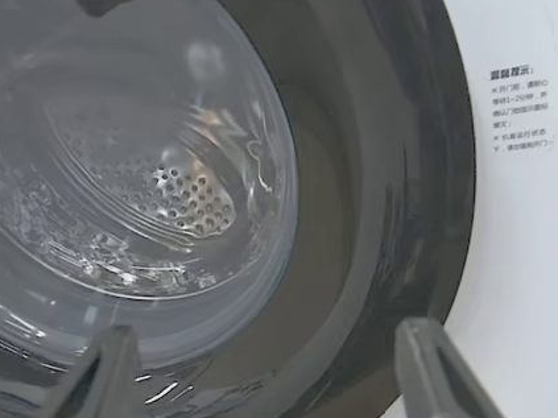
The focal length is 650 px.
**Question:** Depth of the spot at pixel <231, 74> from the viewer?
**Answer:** 14 inches

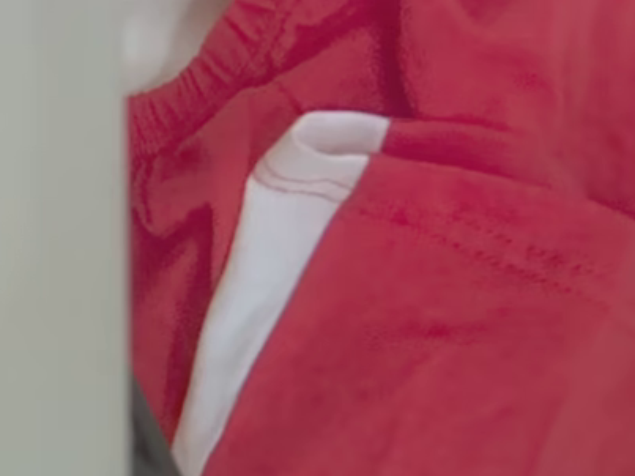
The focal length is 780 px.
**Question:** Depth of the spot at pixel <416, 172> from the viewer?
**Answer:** 6 inches

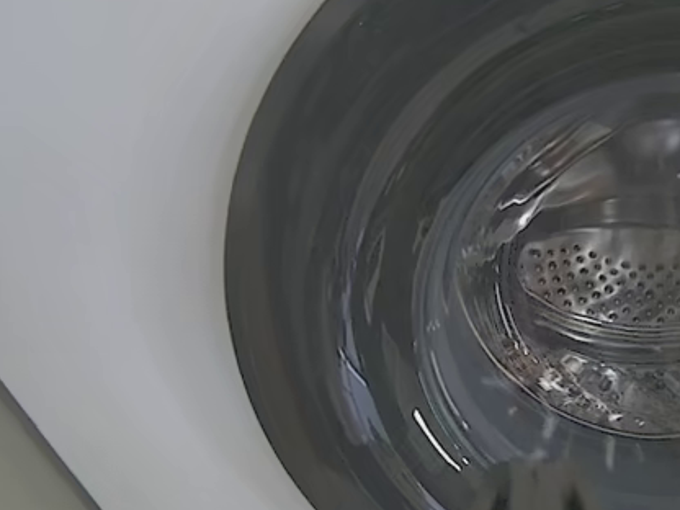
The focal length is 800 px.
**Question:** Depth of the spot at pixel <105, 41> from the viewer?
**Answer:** 18 inches

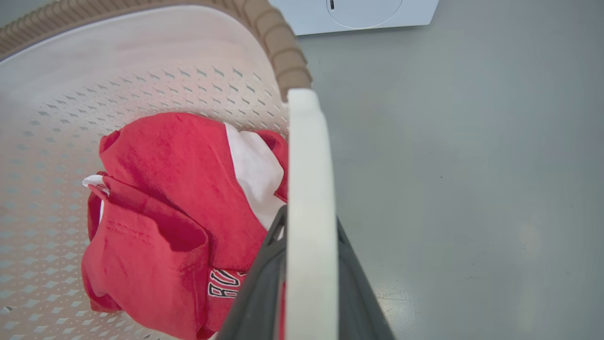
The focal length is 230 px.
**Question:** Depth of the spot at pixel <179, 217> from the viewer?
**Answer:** 7 inches

